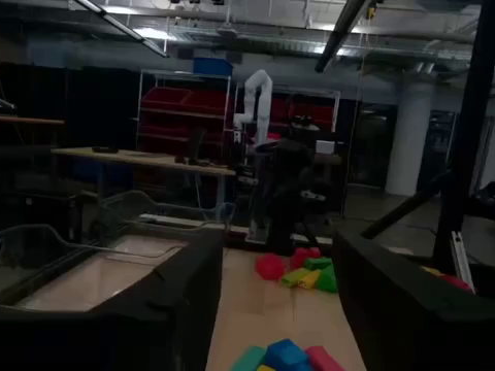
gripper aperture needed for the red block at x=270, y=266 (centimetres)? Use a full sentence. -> The width of the red block at x=270, y=266 is 5.5 cm.
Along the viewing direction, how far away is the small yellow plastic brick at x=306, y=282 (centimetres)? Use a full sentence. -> The depth of the small yellow plastic brick at x=306, y=282 is 61.4 cm.
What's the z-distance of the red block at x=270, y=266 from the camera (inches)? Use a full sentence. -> The red block at x=270, y=266 sits 25.0 in from the camera.
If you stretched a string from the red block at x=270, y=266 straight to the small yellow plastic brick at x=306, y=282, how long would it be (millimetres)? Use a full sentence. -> The distance of the red block at x=270, y=266 from the small yellow plastic brick at x=306, y=282 is about 73 mm.
